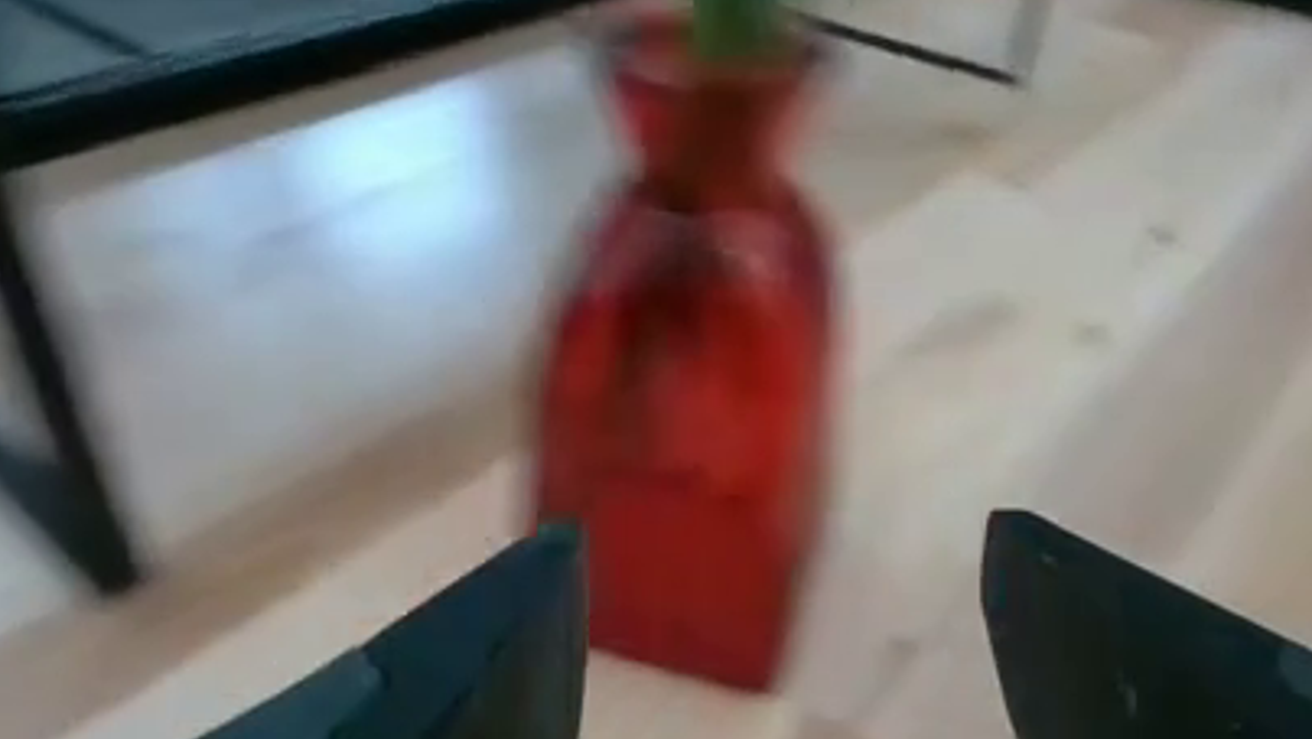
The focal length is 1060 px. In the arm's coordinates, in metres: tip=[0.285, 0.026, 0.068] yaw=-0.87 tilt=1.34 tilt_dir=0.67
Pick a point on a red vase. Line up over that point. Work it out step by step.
Red vase: at (682, 431)
Spot straight below the gripper: below the picture
Error right in the picture: about -0.011 m
Error up in the picture: about 0.055 m
Picture right, in the arm's axes = (cos(yaw), sin(yaw)) = (cos(-0.87), sin(-0.87)) = (0.645, -0.764)
Picture up, in the arm's axes = (-sin(yaw), cos(yaw)) = (0.764, 0.645)
Move = error right * picture right + error up * picture up = -0.011 * (0.645, -0.764) + 0.055 * (0.764, 0.645) = (0.035, 0.044) m
New position = tip + move = (0.285, 0.026) + (0.035, 0.044) = (0.320, 0.070) m
Distance to move = sqrt(0.035^2 + 0.044^2) = 0.056 m
Already lined up (within 0.02 m)? 0.056 >= 0.02, so no
